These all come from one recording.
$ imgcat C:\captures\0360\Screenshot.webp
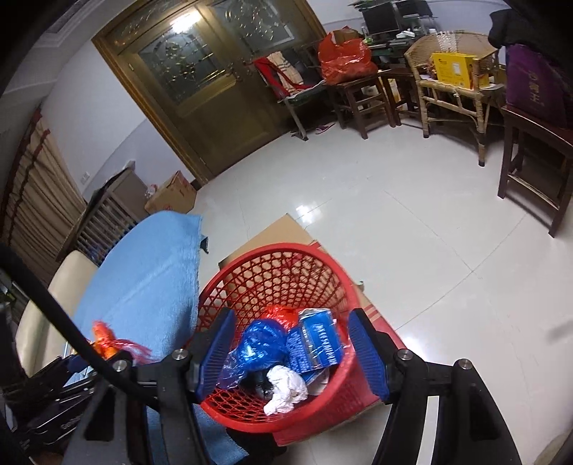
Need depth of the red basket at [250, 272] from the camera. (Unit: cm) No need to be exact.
34
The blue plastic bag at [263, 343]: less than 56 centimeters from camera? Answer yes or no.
yes
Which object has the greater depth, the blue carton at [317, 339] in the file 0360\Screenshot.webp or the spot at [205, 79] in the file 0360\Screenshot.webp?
spot at [205, 79] in the file 0360\Screenshot.webp
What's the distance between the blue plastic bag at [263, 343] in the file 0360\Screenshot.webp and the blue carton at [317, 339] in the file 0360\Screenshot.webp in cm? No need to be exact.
7
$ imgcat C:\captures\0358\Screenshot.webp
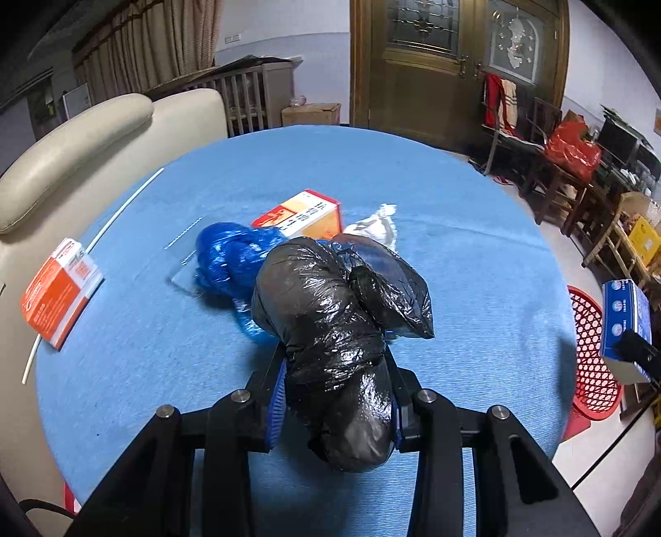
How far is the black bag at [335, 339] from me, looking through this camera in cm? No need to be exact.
9
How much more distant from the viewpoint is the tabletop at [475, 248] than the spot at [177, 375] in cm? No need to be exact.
10
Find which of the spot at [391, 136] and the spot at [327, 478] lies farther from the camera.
spot at [391, 136]
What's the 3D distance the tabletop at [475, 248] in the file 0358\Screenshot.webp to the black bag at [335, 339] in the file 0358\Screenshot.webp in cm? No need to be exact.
26
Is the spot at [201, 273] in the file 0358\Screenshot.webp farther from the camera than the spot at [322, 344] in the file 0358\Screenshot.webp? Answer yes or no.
yes
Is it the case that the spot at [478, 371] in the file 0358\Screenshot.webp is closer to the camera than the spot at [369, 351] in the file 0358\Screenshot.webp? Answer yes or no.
no
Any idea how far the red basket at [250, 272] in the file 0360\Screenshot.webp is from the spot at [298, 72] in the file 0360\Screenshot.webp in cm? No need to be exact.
243
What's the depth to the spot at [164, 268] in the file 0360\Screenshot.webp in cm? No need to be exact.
33
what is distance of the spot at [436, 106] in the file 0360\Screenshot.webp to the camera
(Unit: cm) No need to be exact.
103
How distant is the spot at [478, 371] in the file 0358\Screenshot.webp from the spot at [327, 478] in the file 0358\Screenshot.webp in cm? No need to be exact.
14
